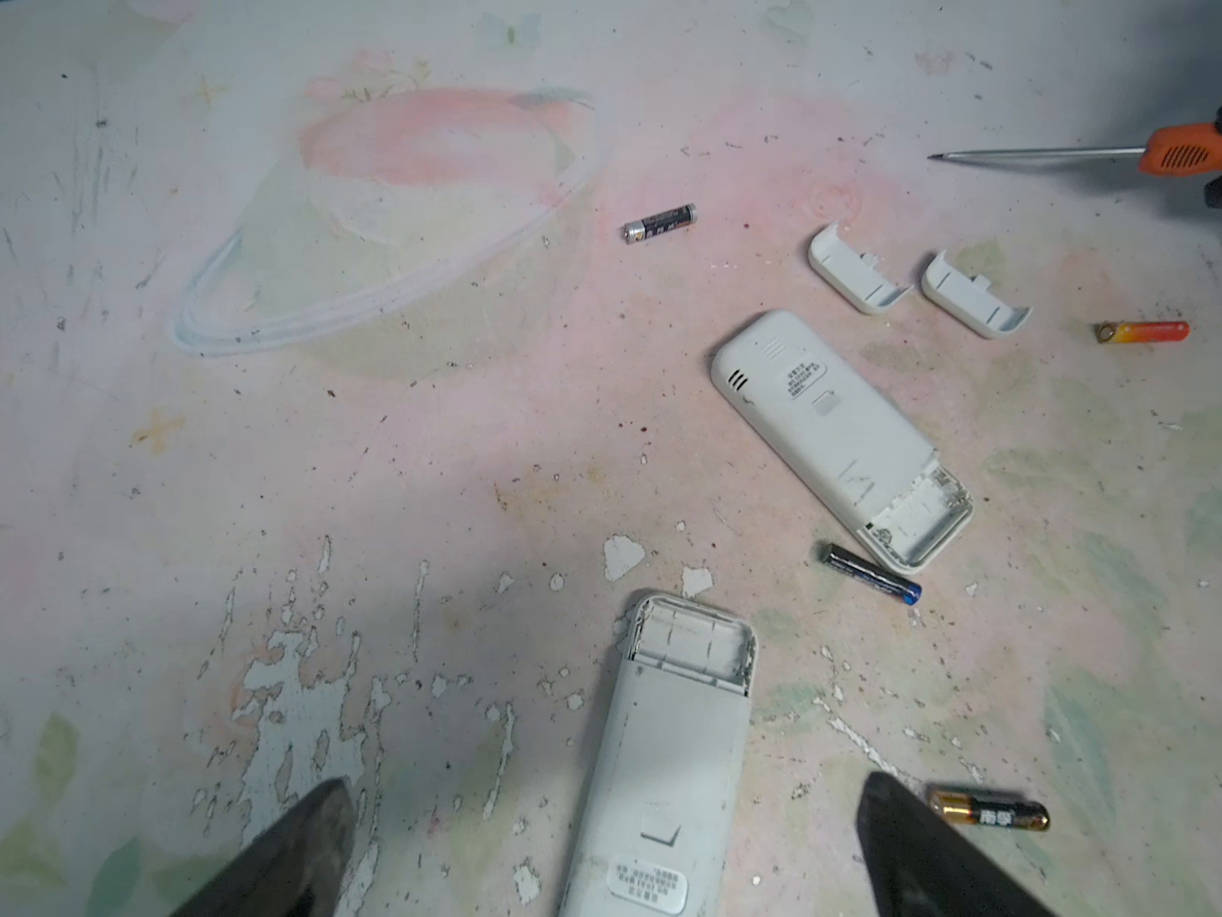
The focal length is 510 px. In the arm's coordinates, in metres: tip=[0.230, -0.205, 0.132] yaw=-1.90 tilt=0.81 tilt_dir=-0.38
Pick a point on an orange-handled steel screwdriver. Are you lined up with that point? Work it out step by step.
Orange-handled steel screwdriver: pixel (1188, 147)
Spot straight below the gripper: (578, 744)
Offset right in the image ≈ 0.296 m
Offset up in the image ≈ 0.256 m
Image right, in the arm's axes = (cos(yaw), sin(yaw)) = (cos(-1.90), sin(-1.90)) = (-0.323, -0.946)
Image up, in the arm's axes = (-sin(yaw), cos(yaw)) = (0.946, -0.323)
Move = offset right × image right + offset up × image up = 0.296 × (-0.323, -0.946) + 0.256 × (0.946, -0.323) = (0.147, -0.363) m
New position = tip + move = (0.230, -0.205) + (0.147, -0.363) = (0.377, -0.568) m
Distance to move = √(0.147² + (-0.363)²) = 0.392 m
Lined up (within 0.02 m)? 0.392 ≥ 0.02, so no
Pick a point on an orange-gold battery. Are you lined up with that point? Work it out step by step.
Orange-gold battery: pixel (1112, 332)
Spot straight below the gripper: (578, 744)
Offset right in the image ≈ 0.285 m
Offset up in the image ≈ 0.189 m
Image right, in the arm's axes = (cos(yaw), sin(yaw)) = (cos(-1.90), sin(-1.90)) = (-0.323, -0.946)
Image up, in the arm's axes = (-sin(yaw), cos(yaw)) = (0.946, -0.323)
Move = offset right × image right + offset up × image up = 0.285 × (-0.323, -0.946) + 0.189 × (0.946, -0.323) = (0.087, -0.331) m
New position = tip + move = (0.230, -0.205) + (0.087, -0.331) = (0.317, -0.536) m
Distance to move = √(0.087² + (-0.331)²) = 0.342 m
Lined up (within 0.02 m)? 0.342 ≥ 0.02, so no
